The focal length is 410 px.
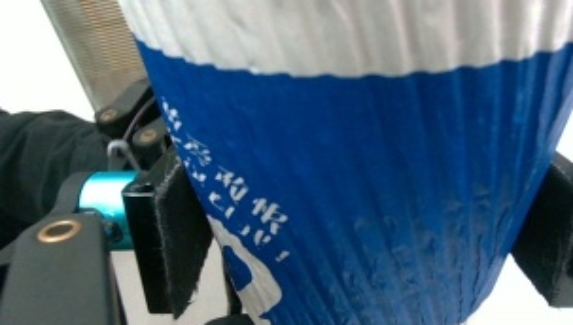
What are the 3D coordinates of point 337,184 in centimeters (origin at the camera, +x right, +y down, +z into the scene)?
(0.8, 0.3, 6.3)

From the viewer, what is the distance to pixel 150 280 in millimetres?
87

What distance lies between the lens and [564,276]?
8.2 cm

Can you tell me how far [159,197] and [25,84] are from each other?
2841 mm

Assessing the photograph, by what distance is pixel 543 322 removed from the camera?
247 millimetres

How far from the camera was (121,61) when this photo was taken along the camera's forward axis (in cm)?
253.6

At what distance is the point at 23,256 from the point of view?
0.214ft

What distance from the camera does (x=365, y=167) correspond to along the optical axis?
60 millimetres

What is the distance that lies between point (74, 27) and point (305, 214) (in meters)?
2.76

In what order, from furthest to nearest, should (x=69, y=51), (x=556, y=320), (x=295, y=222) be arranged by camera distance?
(x=69, y=51)
(x=556, y=320)
(x=295, y=222)

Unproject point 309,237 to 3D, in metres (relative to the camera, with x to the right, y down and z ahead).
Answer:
(0.004, 0.013, 0.071)

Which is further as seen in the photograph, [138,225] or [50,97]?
[50,97]

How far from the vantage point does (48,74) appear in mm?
2469

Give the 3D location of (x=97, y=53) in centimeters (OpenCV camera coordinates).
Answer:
(-110.5, -64.0, 250.2)

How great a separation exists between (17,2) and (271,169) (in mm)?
2789

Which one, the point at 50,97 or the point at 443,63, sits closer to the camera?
the point at 443,63

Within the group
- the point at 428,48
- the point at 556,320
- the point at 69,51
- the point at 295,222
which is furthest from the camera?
the point at 69,51

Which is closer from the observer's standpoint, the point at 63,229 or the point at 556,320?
the point at 63,229

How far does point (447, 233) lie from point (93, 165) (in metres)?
0.33

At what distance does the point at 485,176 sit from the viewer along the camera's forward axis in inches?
2.51

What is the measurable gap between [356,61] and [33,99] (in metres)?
2.89

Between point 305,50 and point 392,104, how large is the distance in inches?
0.54

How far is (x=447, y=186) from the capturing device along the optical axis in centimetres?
6.3
